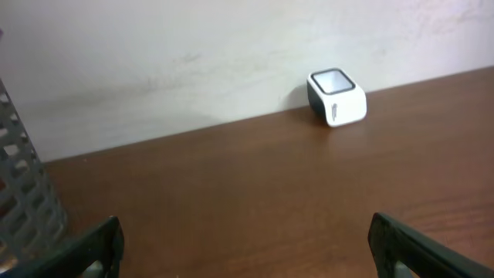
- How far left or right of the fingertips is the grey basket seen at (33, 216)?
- For the grey basket seen at (33, 216): 241 millimeters to the left.
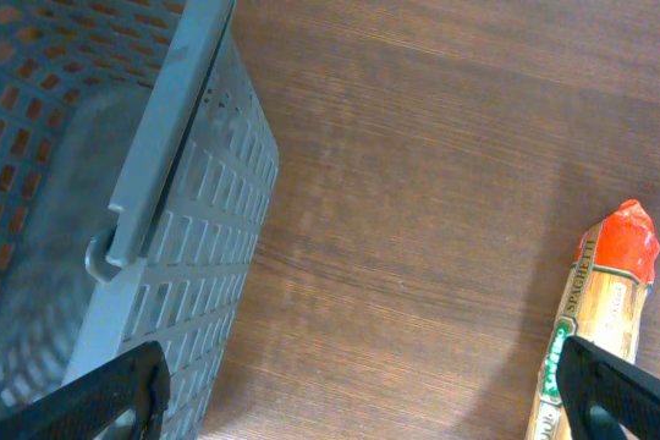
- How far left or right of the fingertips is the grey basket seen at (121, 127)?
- For the grey basket seen at (121, 127): 263 millimeters to the left.
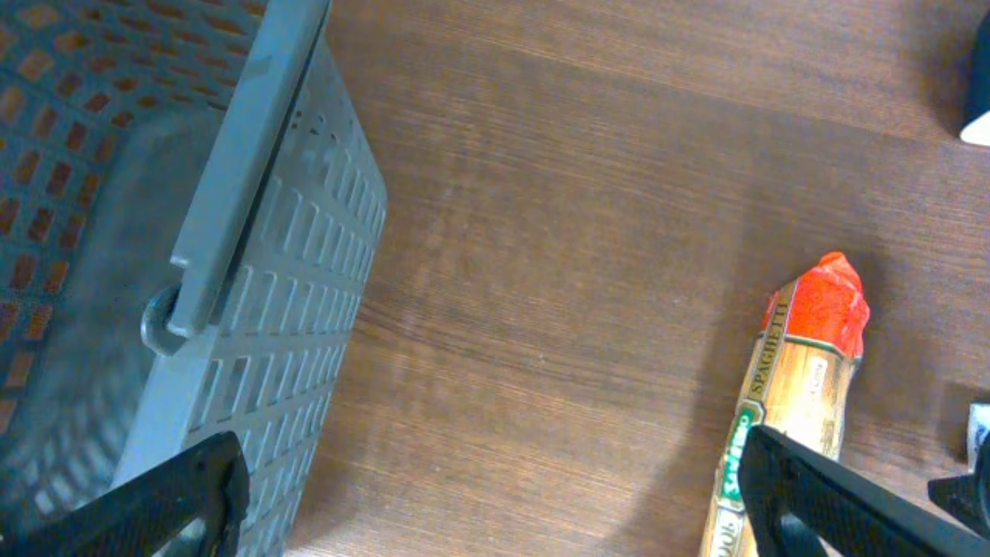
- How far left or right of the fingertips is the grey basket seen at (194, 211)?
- For the grey basket seen at (194, 211): 89 millimeters to the left.
